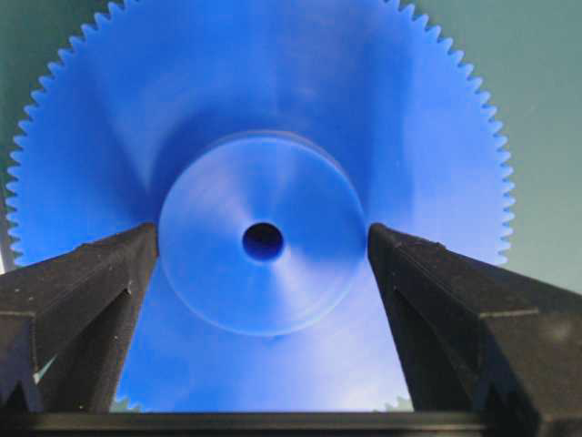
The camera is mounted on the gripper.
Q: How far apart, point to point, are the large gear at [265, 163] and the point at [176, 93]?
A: ~34 millimeters
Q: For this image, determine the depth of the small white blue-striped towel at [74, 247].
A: This photo doesn't show any small white blue-striped towel.
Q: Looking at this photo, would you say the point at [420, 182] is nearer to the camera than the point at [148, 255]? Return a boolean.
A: False
